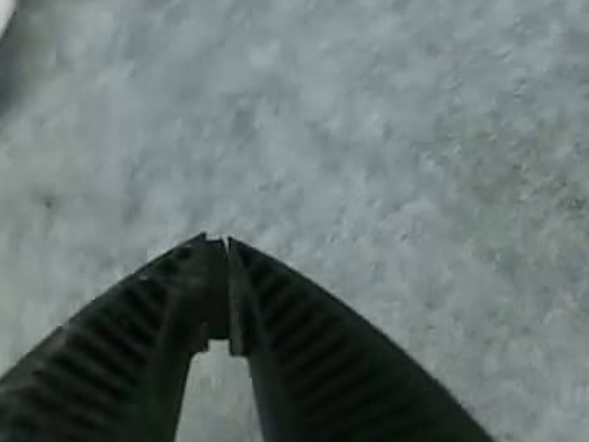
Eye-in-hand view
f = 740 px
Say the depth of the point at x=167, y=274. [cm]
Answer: About 12.5cm from the camera.
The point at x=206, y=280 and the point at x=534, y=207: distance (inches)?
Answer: Estimated: 7.4in.
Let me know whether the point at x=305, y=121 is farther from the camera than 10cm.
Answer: Yes
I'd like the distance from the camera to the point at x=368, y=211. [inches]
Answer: 10.6in, roughly.
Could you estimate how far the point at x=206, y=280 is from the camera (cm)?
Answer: The depth is 12.6cm.
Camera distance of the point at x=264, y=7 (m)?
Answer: Its depth is about 0.237m.
